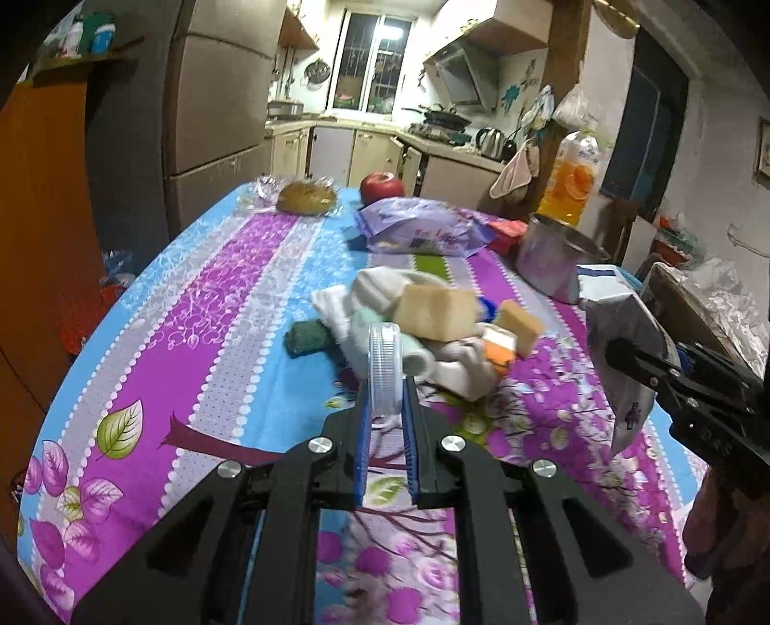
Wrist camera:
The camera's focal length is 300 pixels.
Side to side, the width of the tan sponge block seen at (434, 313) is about 1.3in.
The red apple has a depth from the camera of 17.8in.
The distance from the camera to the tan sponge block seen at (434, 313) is 6.9in.
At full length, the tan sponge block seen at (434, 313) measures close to 2.0in.
